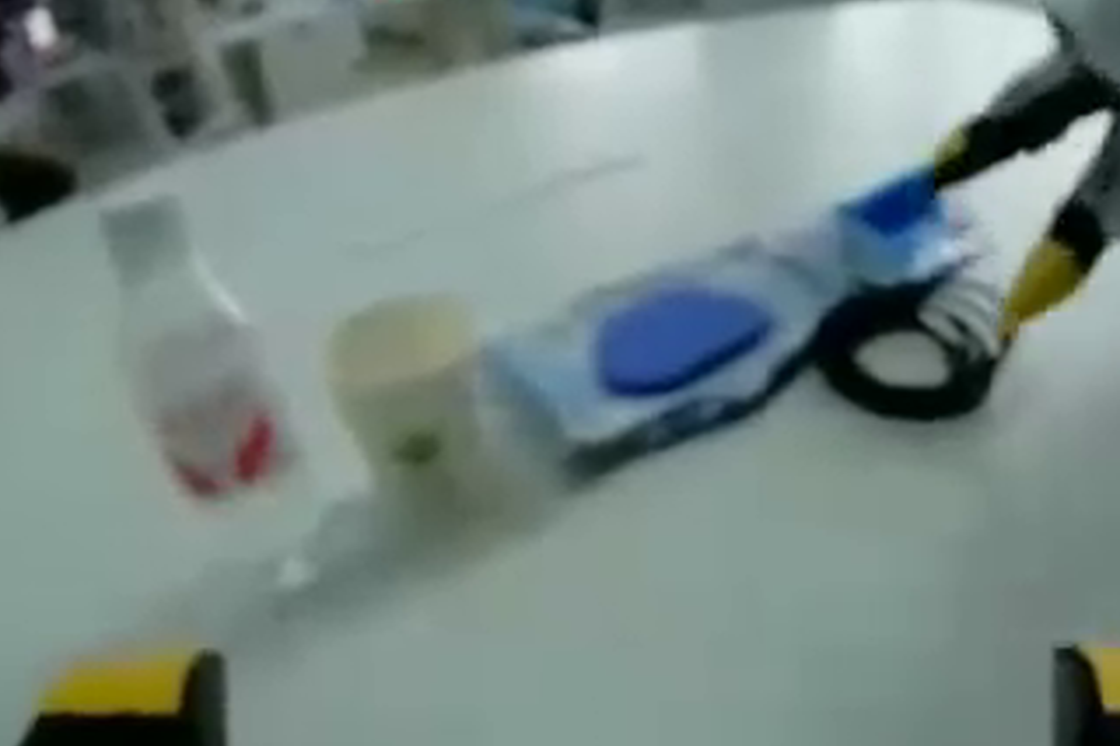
Query: The cup, length end to end?
A: 9.3 centimetres
B: 4.9 centimetres
Result: A
Query: From this photo, how wide is the cup?
A: 5.8 centimetres
B: 1.9 centimetres
C: 3.3 centimetres
D: 1.1 centimetres
Result: A
Query: Estimate the distance between the camera and the cup.
A: 30.3 centimetres
B: 61.2 centimetres
Result: A
